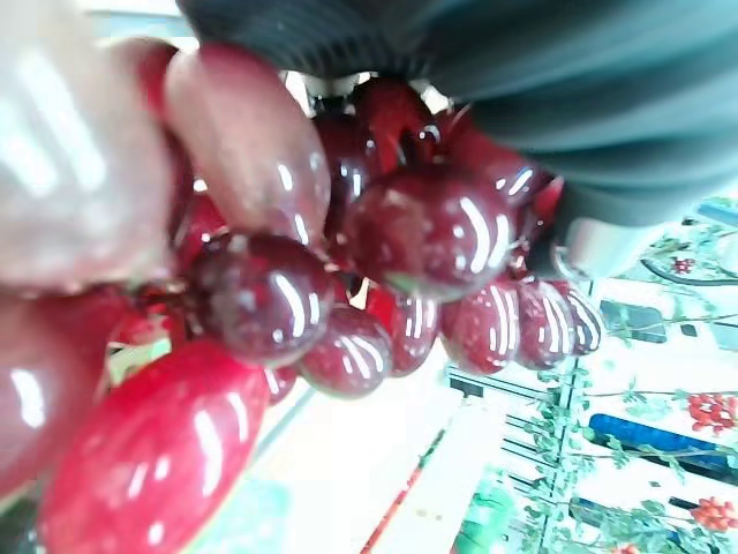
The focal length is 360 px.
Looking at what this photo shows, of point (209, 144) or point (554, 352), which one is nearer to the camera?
point (209, 144)

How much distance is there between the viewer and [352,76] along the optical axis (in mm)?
79

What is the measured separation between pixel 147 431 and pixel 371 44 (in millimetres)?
78

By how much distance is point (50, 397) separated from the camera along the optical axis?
64mm

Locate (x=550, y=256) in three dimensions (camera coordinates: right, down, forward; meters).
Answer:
(0.042, -0.010, 0.088)

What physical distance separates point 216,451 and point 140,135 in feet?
0.181

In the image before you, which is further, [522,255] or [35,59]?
[522,255]

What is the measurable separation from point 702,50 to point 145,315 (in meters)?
0.099

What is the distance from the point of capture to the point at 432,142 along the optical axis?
81mm

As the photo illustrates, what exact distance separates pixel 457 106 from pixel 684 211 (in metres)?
0.049

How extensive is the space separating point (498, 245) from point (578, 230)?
2.2 cm

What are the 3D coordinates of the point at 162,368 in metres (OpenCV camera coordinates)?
(-0.040, 0.013, 0.068)

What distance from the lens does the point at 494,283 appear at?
0.094 meters

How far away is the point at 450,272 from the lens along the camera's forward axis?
0.070 meters

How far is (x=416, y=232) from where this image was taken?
0.069 meters

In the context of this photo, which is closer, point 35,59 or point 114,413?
point 35,59

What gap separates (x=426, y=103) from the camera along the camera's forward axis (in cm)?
8.3

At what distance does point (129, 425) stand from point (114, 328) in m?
0.021

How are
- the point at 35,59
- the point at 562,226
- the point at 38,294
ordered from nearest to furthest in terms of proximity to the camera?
the point at 35,59 → the point at 38,294 → the point at 562,226

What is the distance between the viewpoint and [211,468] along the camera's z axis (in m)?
0.064

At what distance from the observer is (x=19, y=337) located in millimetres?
57

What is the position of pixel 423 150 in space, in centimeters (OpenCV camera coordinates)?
(1.0, -3.3, 8.1)

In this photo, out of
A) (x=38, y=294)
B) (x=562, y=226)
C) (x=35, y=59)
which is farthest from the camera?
(x=562, y=226)
